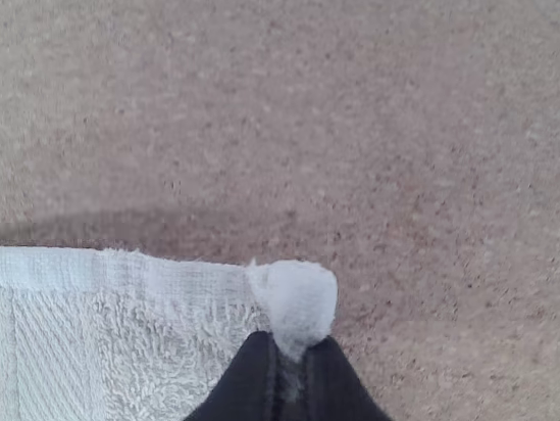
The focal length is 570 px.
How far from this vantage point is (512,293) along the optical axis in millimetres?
114

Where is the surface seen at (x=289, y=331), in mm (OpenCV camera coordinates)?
(2, 22, 100)

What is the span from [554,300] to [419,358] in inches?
1.37

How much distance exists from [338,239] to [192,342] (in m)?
0.036

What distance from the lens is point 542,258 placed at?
114mm

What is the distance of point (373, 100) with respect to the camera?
0.114 metres

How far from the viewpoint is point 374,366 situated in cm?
11.3

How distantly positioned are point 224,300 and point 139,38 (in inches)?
2.31

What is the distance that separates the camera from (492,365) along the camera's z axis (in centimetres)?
11.4

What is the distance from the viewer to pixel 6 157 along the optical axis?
113 mm

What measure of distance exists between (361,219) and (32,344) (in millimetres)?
76

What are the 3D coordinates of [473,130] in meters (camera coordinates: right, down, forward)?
(0.042, -0.017, 0.114)

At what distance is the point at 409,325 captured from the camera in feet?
0.372

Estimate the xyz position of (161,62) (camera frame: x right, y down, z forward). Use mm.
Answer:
(-25, -31, 113)

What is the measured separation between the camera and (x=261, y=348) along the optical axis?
85 millimetres

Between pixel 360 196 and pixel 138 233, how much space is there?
1.82 inches

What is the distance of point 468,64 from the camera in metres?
0.114

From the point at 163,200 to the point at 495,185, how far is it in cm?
7.0
